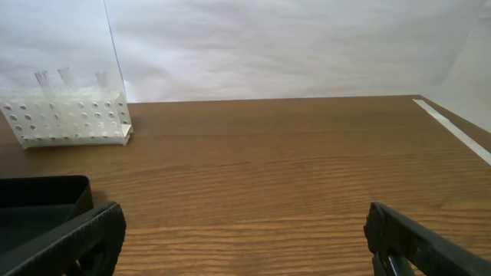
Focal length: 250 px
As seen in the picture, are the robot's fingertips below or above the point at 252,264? above
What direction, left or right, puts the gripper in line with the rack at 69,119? left
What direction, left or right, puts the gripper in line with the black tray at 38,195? left
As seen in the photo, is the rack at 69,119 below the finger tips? no
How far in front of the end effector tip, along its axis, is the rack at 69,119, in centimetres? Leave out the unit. 28.7
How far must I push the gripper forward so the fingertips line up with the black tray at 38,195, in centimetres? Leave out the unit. 13.9
